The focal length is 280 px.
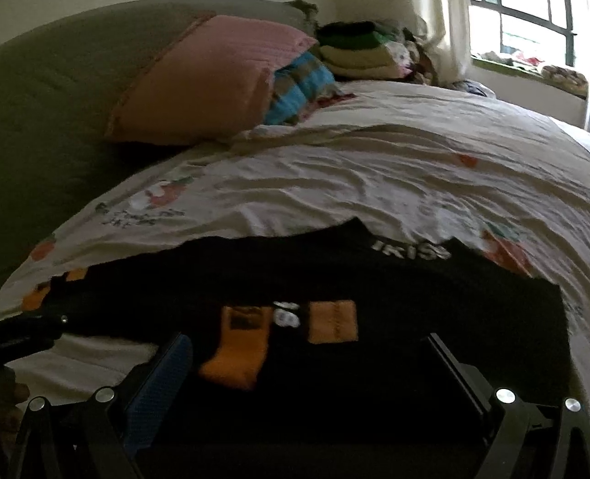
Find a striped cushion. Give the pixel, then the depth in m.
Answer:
(303, 86), 0.721 m

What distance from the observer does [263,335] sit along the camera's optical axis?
0.23 m

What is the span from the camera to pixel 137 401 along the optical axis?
0.06 m

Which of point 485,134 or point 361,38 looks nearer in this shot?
point 485,134

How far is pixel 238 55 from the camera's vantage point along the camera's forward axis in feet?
1.99

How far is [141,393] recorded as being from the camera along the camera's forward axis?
68 mm

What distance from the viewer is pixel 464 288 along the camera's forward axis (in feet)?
0.81

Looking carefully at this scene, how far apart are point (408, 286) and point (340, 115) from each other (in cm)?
70.7

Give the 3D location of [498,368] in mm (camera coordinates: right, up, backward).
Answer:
(170, -105, -169)

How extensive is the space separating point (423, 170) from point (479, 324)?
12.78 inches

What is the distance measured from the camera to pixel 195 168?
1.901 feet

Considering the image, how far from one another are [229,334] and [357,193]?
28.9 cm

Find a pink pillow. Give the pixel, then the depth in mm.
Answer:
[202,82], 584 mm

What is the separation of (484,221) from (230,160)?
0.50 meters

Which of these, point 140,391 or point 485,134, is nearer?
point 140,391

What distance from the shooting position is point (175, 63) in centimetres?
60.9

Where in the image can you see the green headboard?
(34, 118)

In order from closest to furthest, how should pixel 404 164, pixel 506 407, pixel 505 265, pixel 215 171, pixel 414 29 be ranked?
1. pixel 506 407
2. pixel 505 265
3. pixel 404 164
4. pixel 215 171
5. pixel 414 29

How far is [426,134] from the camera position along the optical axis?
555 mm

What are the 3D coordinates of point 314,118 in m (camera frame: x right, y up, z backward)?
(0.057, 0.372, -0.805)
